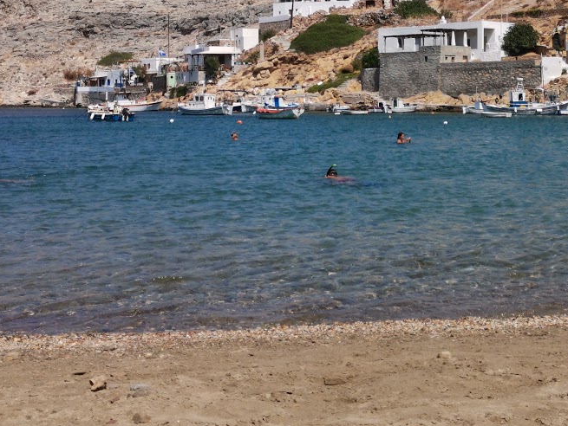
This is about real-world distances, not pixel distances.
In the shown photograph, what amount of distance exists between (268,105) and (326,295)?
60677mm

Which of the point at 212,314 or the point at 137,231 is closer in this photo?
the point at 212,314

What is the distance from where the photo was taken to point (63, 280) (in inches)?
498

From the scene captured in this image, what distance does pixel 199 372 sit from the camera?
780cm

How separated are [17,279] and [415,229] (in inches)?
263

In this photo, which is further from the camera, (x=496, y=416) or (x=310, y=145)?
(x=310, y=145)

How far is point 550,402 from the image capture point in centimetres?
635

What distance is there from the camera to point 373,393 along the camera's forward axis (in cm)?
689

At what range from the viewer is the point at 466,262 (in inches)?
508

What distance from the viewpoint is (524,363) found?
7.52 metres

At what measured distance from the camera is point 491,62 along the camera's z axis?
6990 cm

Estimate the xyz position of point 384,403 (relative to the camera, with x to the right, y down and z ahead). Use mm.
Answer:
(738, 1374, 6619)

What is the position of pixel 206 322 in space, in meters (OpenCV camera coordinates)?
(-0.81, 1.18, 10.18)

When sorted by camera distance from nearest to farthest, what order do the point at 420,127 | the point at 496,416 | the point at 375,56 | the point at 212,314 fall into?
1. the point at 496,416
2. the point at 212,314
3. the point at 420,127
4. the point at 375,56

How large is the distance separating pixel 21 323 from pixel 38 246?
511cm

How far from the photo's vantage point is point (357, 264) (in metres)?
13.0

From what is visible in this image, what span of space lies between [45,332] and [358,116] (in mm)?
59484

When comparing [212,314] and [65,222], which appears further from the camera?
[65,222]

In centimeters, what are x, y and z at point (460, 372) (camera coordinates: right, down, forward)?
(144, 130, 734)

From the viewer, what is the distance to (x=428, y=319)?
389 inches

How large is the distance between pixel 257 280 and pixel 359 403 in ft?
18.6

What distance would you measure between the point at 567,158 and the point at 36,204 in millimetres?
17843

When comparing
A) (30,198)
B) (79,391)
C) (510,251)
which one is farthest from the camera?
(30,198)
